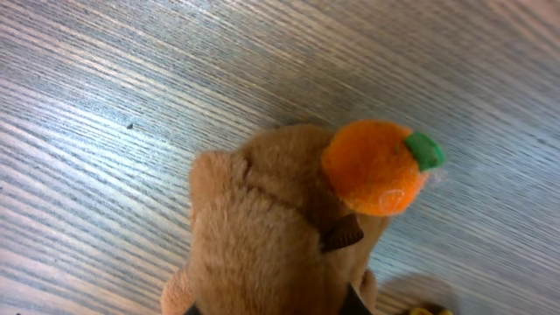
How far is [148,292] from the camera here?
149mm

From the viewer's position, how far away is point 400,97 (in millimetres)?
105

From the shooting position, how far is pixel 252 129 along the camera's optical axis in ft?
0.362

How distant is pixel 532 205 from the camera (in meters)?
0.122

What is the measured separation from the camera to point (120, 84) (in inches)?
4.10

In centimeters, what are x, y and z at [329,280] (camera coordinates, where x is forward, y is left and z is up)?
(6.7, -1.1, -2.9)

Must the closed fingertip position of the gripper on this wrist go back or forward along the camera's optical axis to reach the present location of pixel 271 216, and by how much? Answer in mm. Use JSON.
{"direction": "back", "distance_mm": 23}

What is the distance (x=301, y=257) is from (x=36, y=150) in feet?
0.390

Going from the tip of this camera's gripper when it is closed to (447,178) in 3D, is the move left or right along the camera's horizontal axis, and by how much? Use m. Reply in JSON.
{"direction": "right", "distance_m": 0.070}

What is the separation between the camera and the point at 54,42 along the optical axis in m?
0.099

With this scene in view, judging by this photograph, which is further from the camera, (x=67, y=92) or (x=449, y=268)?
(x=449, y=268)

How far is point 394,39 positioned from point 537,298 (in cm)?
15.4

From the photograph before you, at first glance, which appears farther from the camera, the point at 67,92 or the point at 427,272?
the point at 427,272

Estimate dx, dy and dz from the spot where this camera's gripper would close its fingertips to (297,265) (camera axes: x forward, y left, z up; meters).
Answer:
(-0.028, -0.005, 0.008)

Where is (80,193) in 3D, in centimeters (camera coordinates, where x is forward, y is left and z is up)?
(12.4, 8.8, -1.6)

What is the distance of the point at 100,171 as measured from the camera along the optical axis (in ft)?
0.391

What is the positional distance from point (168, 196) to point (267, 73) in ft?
0.224

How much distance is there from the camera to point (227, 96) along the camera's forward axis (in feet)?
0.346

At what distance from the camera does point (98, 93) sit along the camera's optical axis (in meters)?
0.106

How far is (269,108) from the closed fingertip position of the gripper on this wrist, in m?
0.054

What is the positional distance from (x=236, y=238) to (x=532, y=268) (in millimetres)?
153

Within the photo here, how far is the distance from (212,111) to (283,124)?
0.028m

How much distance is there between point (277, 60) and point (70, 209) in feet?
0.374

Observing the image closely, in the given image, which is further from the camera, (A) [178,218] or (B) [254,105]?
(A) [178,218]

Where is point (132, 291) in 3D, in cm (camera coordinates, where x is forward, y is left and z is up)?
(14.9, 7.9, -7.1)
